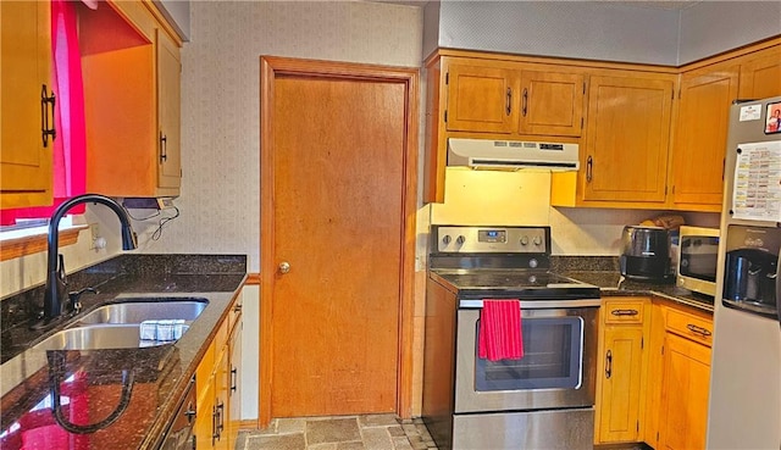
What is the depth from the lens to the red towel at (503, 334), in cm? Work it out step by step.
Edges: (500, 299), (500, 360)
Actual size across the line of sight ≈ 30.1 cm
Size in pixels = 360 - 299 = 61 px
Focal length ≈ 520 px
Depth = focal length · actual size / size in pixels = 520 · 30.1 / 61 = 256.6 cm
